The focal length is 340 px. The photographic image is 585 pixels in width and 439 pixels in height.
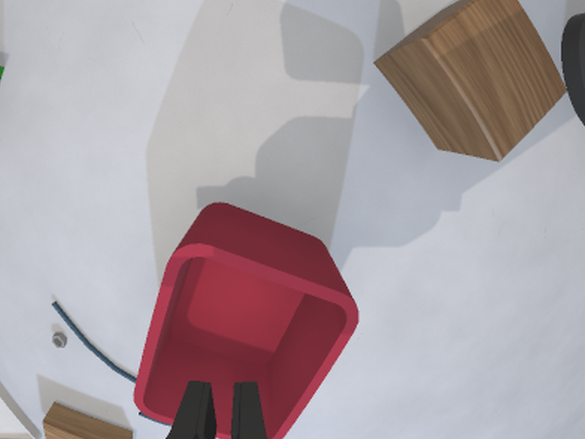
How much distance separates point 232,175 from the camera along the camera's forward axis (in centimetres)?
16.4

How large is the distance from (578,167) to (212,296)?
0.856ft

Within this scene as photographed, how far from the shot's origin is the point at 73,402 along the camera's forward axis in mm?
194

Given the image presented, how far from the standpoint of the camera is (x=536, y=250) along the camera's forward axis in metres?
0.194

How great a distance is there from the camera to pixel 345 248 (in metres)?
0.180

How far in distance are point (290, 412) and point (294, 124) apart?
13.3 cm

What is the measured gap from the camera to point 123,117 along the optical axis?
150mm

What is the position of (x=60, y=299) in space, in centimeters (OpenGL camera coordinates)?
(-14.4, -4.7, -17.1)

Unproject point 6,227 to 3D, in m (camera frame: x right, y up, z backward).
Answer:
(-0.174, 0.000, -0.156)

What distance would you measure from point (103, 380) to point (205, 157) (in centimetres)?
16.8

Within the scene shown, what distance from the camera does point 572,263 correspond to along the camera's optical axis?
201mm

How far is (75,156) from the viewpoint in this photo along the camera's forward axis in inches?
5.97

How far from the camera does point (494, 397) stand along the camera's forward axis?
231mm
